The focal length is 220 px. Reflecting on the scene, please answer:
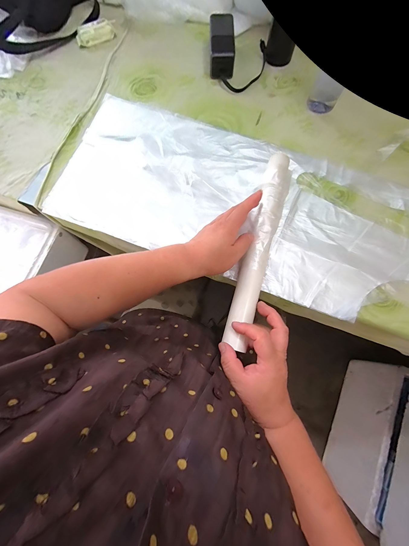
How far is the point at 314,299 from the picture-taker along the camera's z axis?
0.379 metres

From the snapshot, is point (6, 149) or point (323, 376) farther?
point (323, 376)

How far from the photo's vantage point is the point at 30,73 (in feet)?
1.759

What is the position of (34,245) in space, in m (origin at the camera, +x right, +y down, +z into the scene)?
(-0.388, -0.062, 0.511)

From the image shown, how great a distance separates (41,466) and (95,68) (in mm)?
742

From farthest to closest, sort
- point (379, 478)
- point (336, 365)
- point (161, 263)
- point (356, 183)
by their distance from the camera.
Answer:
point (336, 365) > point (379, 478) > point (356, 183) > point (161, 263)

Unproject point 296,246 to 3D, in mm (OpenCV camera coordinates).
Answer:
(165, -47, 400)

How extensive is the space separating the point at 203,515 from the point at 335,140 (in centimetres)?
60.7

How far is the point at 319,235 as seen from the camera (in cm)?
41.4

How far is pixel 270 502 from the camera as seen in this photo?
18.3cm

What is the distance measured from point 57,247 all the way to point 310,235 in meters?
0.552

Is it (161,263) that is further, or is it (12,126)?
(12,126)

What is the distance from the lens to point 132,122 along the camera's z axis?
1.576 feet

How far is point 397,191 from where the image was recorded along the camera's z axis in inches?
16.61

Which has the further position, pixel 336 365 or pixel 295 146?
pixel 336 365

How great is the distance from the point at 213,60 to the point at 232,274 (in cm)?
47.4

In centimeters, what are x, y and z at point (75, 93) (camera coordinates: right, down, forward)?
(-29.5, -41.1, 51.2)

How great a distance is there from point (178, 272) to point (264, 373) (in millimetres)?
178

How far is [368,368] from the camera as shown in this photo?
0.803 m

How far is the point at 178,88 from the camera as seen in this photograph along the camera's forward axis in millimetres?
510

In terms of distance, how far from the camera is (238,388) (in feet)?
0.964

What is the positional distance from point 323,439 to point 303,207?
936mm

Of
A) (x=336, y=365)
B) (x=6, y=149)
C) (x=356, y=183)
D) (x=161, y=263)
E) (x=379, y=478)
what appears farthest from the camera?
(x=336, y=365)
